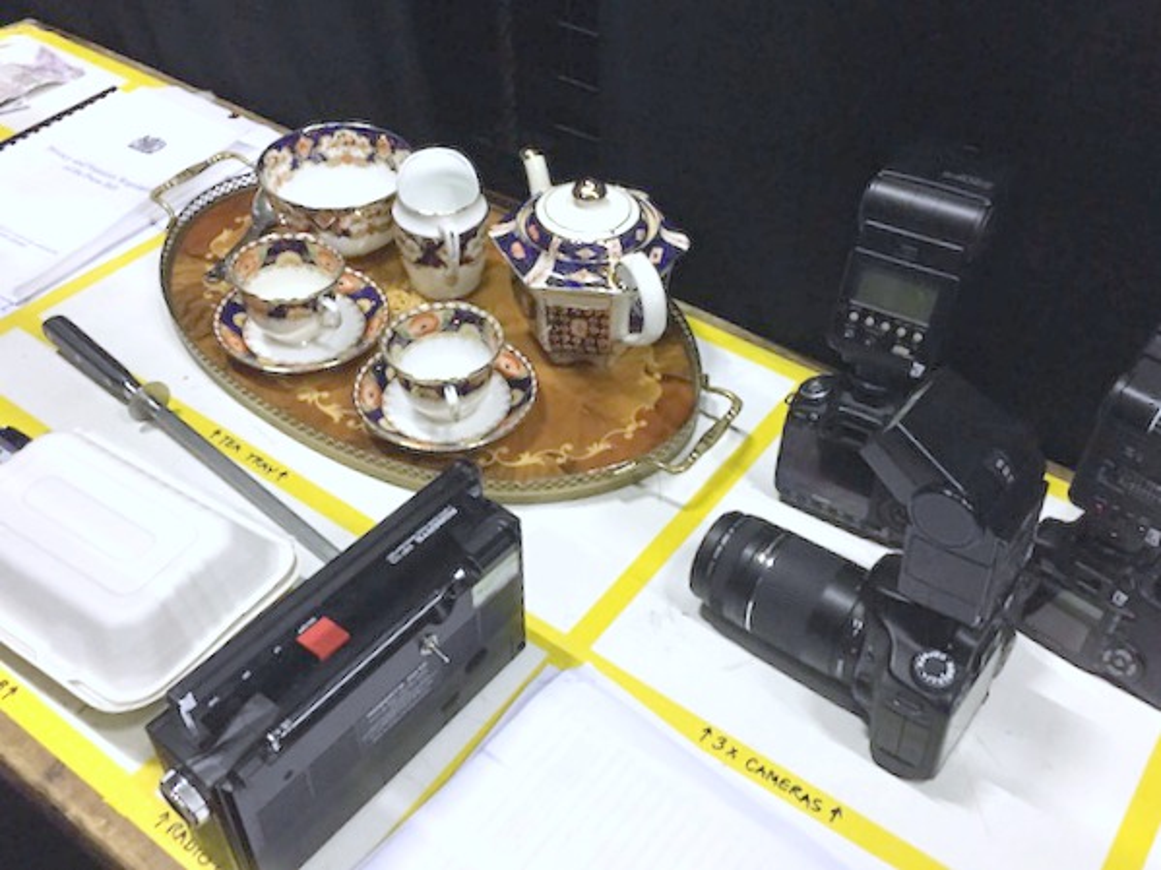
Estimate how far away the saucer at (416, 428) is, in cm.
86.6
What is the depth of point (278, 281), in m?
0.939
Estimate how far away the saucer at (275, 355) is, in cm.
93.2
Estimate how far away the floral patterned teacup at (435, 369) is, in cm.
88.0
